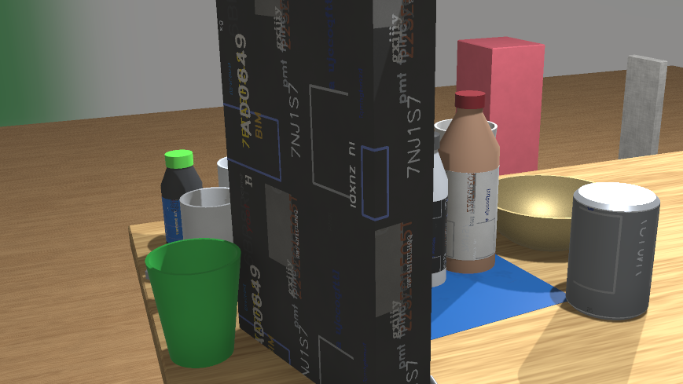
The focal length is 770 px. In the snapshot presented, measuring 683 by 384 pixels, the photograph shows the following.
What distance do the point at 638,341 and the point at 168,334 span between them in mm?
397

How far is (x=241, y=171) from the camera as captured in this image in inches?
24.71

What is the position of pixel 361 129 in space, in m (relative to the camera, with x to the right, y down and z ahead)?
(0.013, -0.039, 0.487)

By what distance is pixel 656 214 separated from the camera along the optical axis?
0.669m

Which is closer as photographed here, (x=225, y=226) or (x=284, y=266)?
(x=284, y=266)

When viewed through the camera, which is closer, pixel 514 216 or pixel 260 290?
pixel 260 290

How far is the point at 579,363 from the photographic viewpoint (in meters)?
0.626

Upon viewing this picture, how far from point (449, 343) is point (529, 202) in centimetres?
32.2

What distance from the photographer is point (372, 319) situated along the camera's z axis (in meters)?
0.523

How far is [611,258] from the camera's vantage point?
67.1 cm

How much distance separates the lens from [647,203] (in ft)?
2.170

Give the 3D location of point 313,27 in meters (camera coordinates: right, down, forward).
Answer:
(-0.019, -0.108, 0.506)

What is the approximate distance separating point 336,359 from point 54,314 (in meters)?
2.028

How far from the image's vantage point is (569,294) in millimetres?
715

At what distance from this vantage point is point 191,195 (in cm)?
81.2

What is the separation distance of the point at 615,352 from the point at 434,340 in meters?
0.151

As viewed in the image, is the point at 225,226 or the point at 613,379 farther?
the point at 225,226
